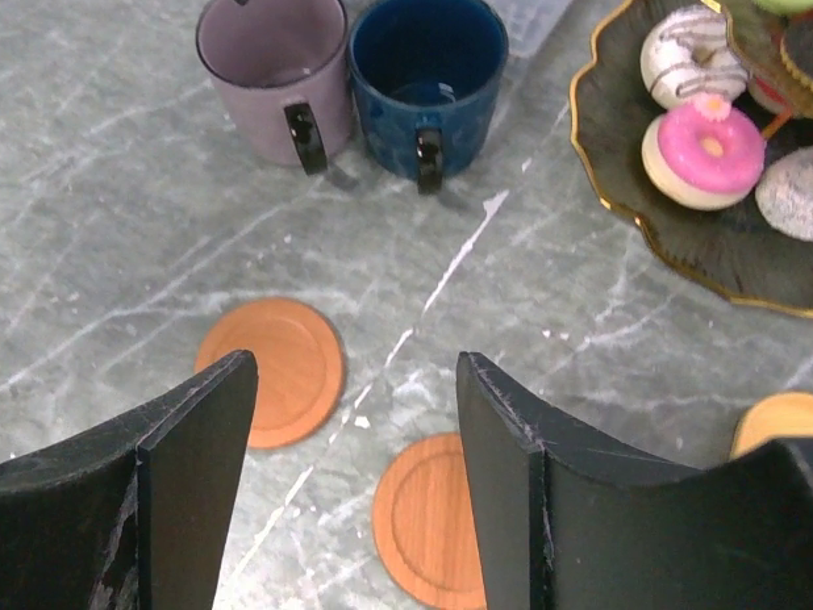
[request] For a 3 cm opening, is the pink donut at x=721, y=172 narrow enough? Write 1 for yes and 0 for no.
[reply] 0
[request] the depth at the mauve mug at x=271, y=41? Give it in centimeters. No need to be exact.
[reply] About 38 cm
